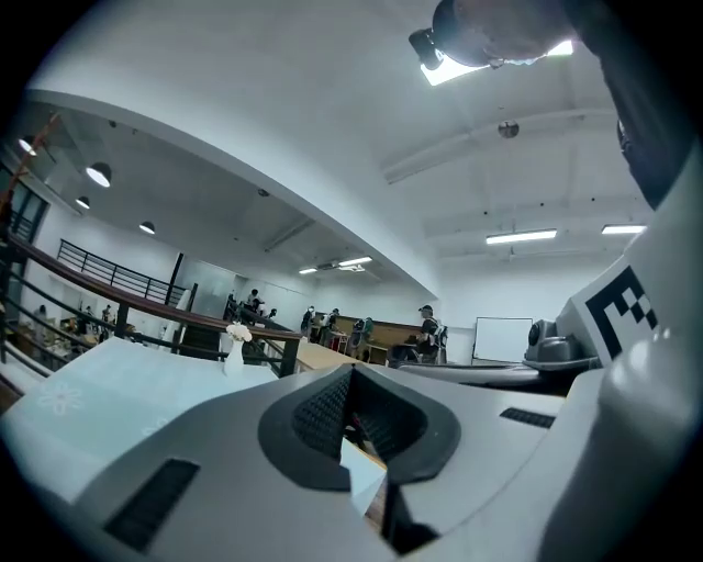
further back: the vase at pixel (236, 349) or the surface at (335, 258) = surface at (335, 258)
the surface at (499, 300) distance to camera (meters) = 2.95
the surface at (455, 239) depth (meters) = 3.27
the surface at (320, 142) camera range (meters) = 1.49
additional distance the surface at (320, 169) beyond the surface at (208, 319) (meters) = 0.62
